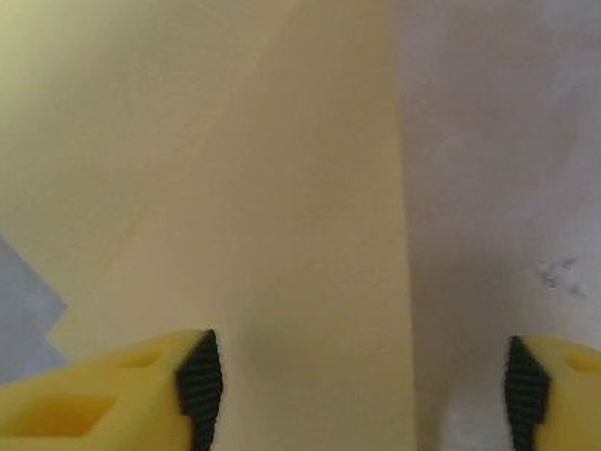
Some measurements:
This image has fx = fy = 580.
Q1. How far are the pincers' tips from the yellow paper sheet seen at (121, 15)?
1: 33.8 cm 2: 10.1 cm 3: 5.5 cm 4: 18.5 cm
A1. 2

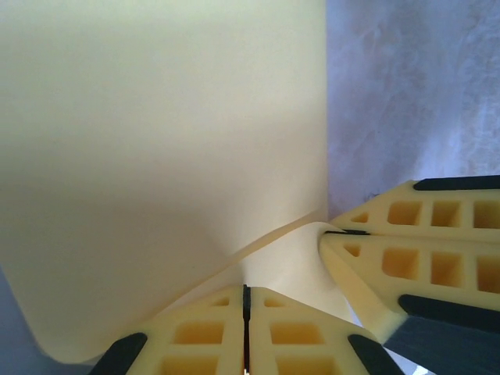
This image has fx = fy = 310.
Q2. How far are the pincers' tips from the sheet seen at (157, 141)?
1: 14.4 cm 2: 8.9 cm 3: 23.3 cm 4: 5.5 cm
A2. 4

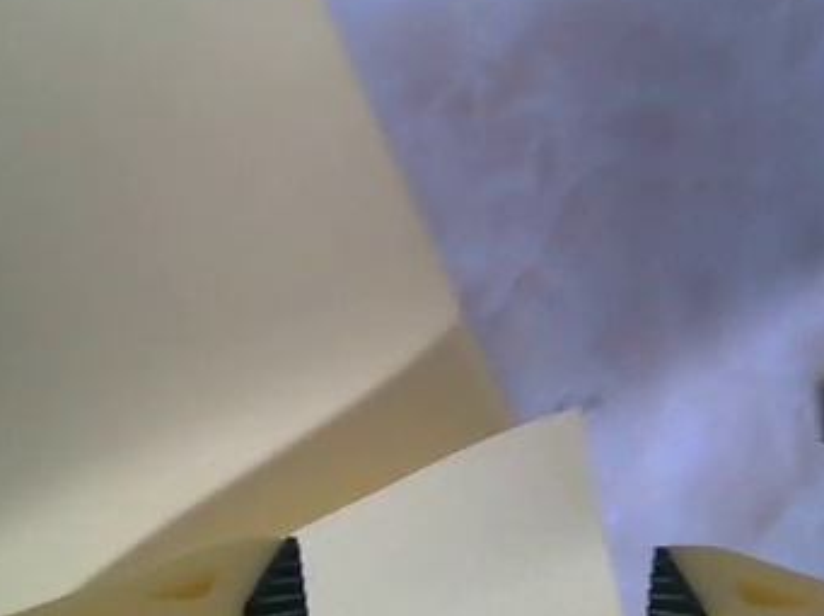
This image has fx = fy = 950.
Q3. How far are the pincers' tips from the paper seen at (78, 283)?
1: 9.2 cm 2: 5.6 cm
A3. 1

